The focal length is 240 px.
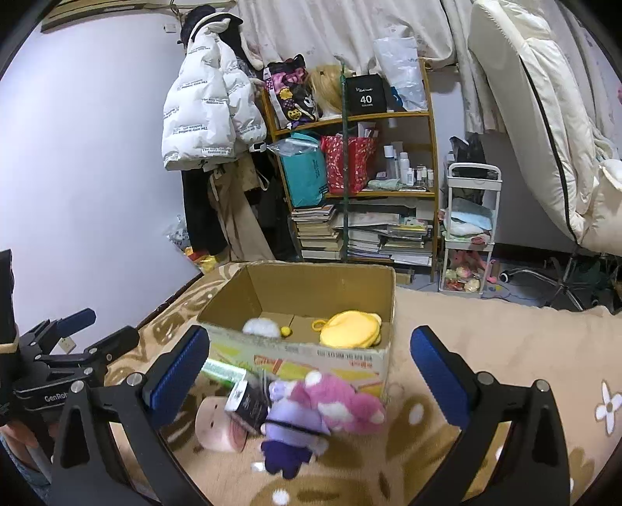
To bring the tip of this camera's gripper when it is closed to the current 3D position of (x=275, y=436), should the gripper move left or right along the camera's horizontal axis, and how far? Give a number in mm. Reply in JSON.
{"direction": "left", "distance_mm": 40}

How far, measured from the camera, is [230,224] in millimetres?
1175

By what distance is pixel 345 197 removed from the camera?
922 mm

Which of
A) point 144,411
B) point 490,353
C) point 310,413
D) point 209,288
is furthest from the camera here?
point 209,288

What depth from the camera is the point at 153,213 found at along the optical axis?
1076 mm

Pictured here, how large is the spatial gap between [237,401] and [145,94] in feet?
4.927

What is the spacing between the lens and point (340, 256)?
117.3 cm

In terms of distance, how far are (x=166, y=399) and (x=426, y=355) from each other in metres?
0.102

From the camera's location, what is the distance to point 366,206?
107.1cm

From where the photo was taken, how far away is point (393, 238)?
1061mm

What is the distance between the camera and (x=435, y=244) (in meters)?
0.945

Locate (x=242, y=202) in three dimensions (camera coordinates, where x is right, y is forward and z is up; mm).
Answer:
(-331, 1125, 274)

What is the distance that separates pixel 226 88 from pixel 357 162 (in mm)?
643

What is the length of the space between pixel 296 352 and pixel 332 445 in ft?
0.431

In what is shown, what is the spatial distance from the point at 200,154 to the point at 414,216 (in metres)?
0.923

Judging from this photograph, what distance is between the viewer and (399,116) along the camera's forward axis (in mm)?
749

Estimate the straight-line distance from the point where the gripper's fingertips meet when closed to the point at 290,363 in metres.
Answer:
0.164

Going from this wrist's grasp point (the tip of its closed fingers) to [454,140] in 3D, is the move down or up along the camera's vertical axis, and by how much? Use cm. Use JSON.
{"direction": "up", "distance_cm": 44.6}

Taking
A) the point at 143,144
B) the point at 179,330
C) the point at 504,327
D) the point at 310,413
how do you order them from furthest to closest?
1. the point at 143,144
2. the point at 179,330
3. the point at 504,327
4. the point at 310,413

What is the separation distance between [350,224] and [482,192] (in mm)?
632

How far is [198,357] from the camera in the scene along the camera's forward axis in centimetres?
9.0

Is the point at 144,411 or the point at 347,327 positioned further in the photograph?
the point at 347,327

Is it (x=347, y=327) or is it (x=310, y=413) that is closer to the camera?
(x=310, y=413)

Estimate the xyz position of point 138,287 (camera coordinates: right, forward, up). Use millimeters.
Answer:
(-932, 1058, -160)

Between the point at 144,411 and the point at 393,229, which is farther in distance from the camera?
the point at 393,229

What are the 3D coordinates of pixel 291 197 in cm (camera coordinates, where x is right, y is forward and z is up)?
(-8.6, 108.7, 28.2)

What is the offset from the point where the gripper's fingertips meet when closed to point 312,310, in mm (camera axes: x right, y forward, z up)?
(3, 276, -53)
